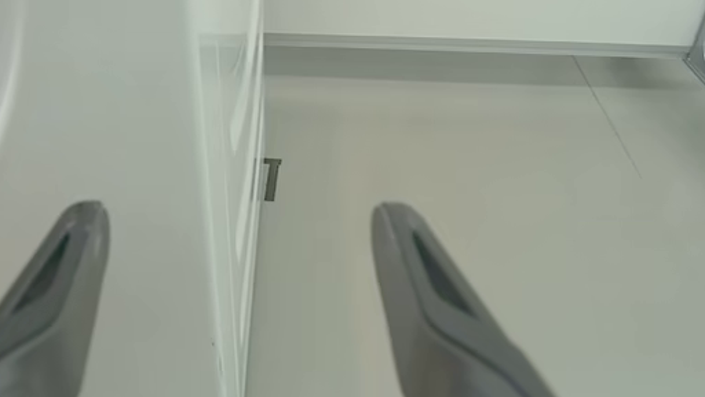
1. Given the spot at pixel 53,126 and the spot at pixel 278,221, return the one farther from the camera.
The spot at pixel 278,221.
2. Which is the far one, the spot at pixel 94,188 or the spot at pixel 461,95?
The spot at pixel 461,95.
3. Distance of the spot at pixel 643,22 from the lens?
~101.2 centimetres.
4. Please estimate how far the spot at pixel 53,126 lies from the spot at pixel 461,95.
~83.4 centimetres.
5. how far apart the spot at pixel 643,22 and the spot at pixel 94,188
~90.1 centimetres.
